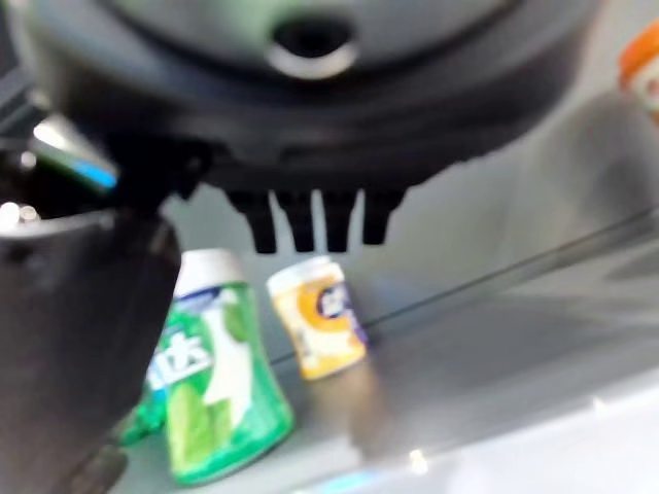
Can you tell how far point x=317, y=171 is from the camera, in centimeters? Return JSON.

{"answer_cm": 6.6}

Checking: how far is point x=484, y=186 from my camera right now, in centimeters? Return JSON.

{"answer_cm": 32.9}

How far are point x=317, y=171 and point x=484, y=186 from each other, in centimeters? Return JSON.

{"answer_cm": 31.7}

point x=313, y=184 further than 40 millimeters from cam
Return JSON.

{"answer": true}

